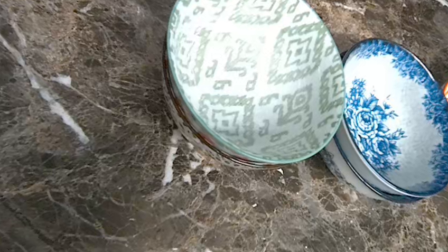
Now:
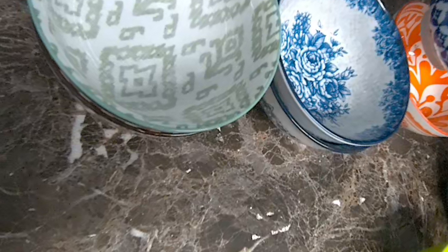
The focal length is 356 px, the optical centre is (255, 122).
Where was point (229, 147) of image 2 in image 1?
[289, 189]
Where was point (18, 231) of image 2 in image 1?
[120, 235]
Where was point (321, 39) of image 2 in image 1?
[374, 102]
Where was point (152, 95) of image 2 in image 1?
[236, 134]
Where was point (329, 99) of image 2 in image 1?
[381, 155]
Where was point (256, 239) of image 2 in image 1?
out of view
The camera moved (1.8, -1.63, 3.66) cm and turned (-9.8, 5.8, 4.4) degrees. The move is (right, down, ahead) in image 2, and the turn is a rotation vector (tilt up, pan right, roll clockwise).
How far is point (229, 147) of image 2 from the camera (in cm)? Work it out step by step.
Match in image 1: (289, 189)
Lens distortion: small
Without the rotation = (289, 189) rotated by (9.8, -5.8, -4.4) degrees = (255, 126)
Parallax in x = 255 - 229 = 26 px
Pixels from centre = 255 - 255 = 0 px
Depth = (focal length * move right - pixels from centre * move ahead) / parallax = (356 * 1.8 - 0 * 3.66) / 26 = (640.8 - 0) / 26 = 640.8 / 26 = 24.6 cm
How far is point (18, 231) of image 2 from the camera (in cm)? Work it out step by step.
Match in image 1: (120, 235)
Lens distortion: small, but non-square pixels can throw off triangulation
Depth: about 17.4 cm
